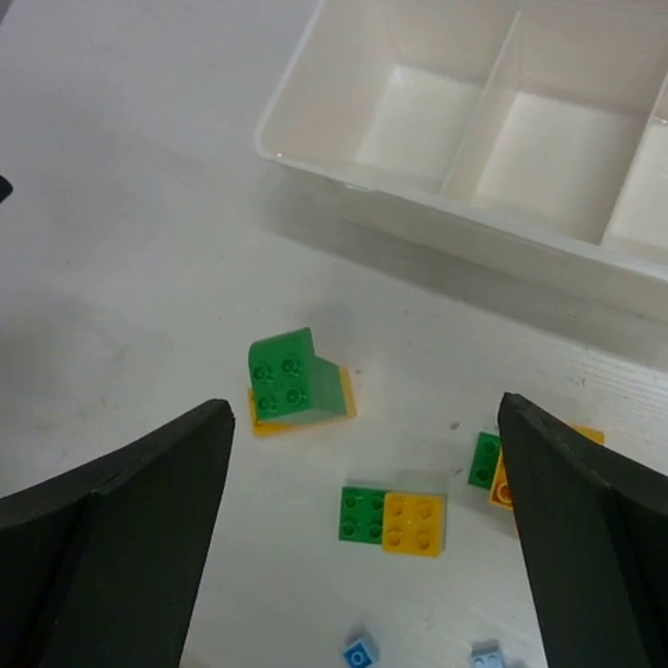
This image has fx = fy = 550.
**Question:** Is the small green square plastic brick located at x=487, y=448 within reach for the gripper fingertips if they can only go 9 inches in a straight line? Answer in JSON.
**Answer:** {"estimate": true}

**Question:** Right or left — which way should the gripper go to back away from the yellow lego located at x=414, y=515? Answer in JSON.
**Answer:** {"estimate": "left"}

